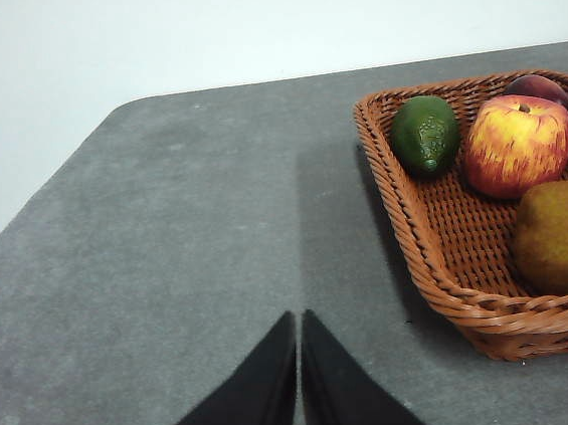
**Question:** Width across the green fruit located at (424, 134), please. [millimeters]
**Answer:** 53 millimeters.

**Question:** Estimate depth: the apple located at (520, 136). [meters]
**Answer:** 0.302 meters.

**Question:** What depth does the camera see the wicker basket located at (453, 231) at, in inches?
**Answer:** 12.6 inches.

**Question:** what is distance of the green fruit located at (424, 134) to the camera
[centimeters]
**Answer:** 35.5 centimeters.

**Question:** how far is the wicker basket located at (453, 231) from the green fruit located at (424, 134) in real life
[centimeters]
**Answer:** 8.3 centimeters.

